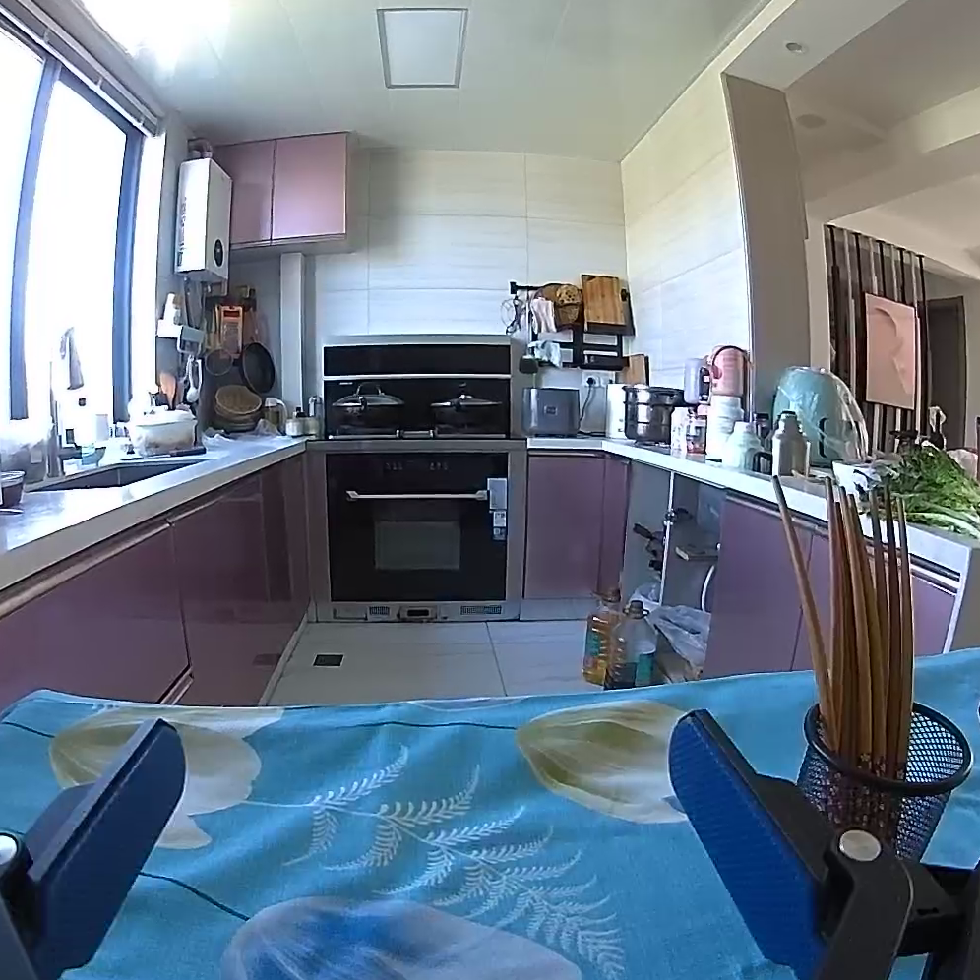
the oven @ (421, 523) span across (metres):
0.83
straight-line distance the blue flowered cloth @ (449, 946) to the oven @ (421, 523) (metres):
2.29
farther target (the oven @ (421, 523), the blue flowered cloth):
oven
